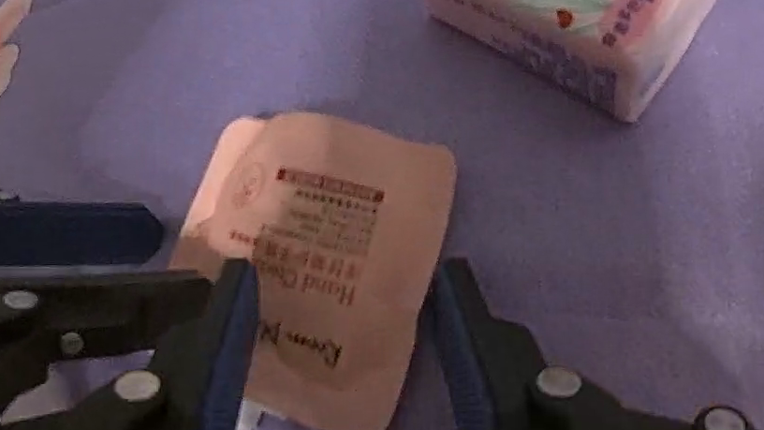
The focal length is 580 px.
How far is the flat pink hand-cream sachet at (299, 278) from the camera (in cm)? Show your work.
True span ≈ 7.2 cm
Edge pixels: (264, 408), (344, 119)
Span in pixels = sqrt((344 - 264)^2 + (408 - 119)^2) = 300 px
Depth = focal length * true span / span in pixels = 580 * 7.2 / 300 = 13.9 cm
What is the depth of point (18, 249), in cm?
14.3
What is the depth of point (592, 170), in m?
0.126
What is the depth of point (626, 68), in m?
0.114
